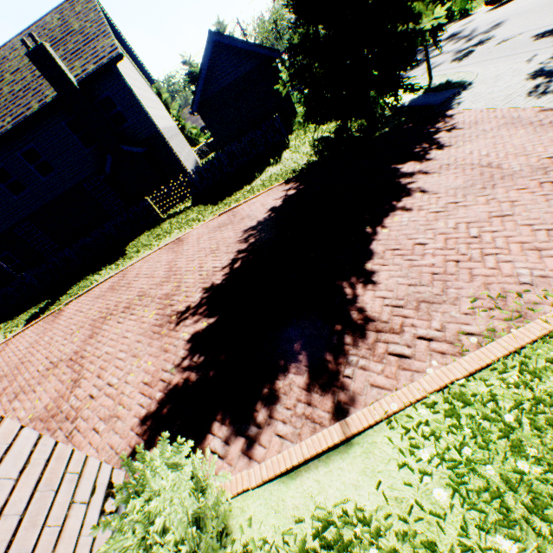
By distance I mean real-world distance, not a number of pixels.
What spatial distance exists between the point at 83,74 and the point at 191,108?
5.29 meters

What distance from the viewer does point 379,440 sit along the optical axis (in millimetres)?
2884

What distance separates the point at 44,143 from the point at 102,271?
27.9 feet

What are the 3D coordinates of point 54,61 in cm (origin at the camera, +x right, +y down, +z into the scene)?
(-1049, -1011, 1306)

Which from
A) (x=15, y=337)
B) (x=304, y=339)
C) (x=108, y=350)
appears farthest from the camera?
(x=15, y=337)

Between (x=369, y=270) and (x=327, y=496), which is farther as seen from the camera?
(x=369, y=270)

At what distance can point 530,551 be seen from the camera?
1932 mm

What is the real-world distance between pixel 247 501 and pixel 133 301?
712 centimetres

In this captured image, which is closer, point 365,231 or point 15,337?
point 365,231

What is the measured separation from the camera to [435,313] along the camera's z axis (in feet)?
12.5

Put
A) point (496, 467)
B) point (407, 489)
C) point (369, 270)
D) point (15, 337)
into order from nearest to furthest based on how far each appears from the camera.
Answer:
point (496, 467) → point (407, 489) → point (369, 270) → point (15, 337)

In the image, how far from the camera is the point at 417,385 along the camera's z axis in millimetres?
3099

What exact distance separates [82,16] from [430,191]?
20709 millimetres

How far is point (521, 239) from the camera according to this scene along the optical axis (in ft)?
14.1

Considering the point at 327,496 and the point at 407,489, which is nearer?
the point at 407,489

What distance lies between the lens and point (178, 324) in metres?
6.24

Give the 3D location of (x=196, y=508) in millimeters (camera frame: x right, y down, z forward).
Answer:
(-722, 2083, 2492)

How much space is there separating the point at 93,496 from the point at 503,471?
3959 mm

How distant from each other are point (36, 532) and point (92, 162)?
59.3 feet

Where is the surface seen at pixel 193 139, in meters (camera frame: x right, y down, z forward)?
(-11.34, -18.66, 37.90)

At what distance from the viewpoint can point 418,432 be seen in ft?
9.14

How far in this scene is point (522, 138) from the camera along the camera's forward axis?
22.6 feet

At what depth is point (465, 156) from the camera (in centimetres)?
726
